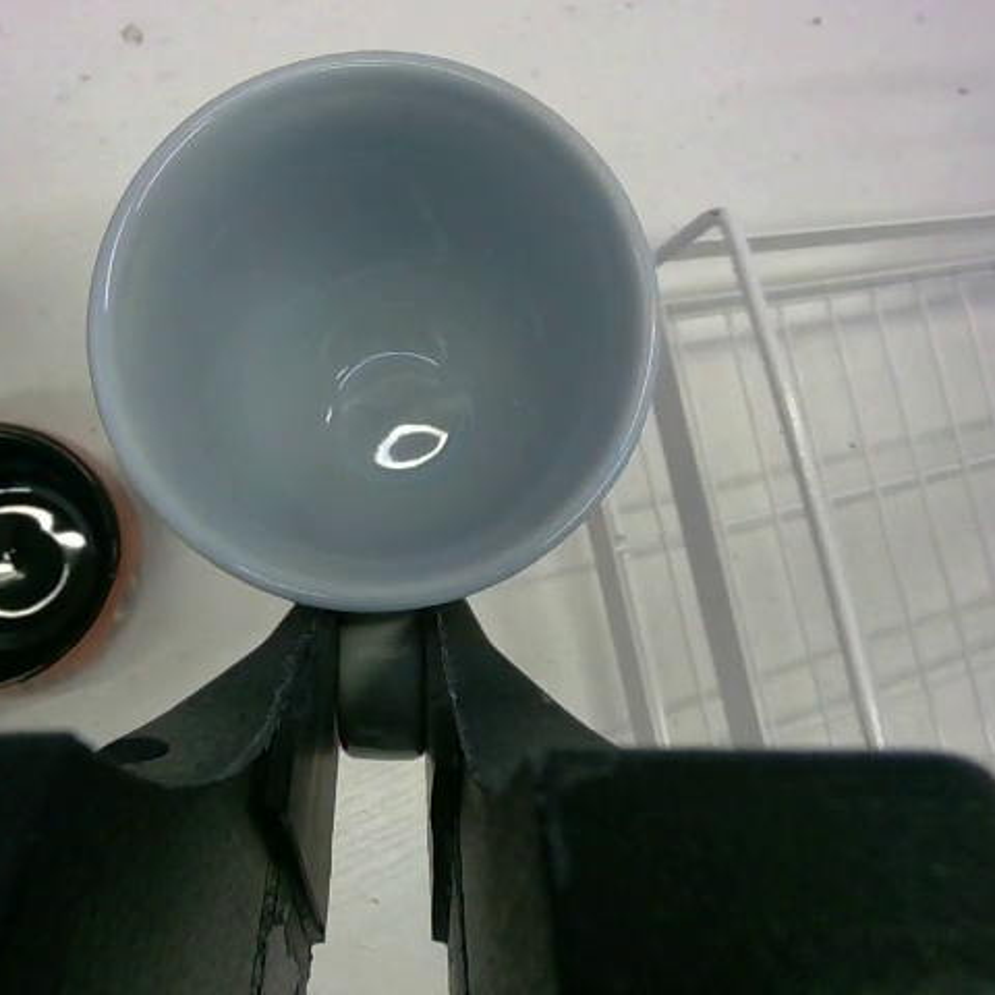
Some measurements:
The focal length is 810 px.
Question: Which is closer: the dish rack, the blue-grey cup?
Answer: the blue-grey cup

Question: Please work out how wide the blue-grey cup is.
Answer: 3.3in

Question: Measure how far the dish rack at pixel x=933, y=498 and the blue-grey cup at pixel x=376, y=340 are from each other.
Answer: 14.1in

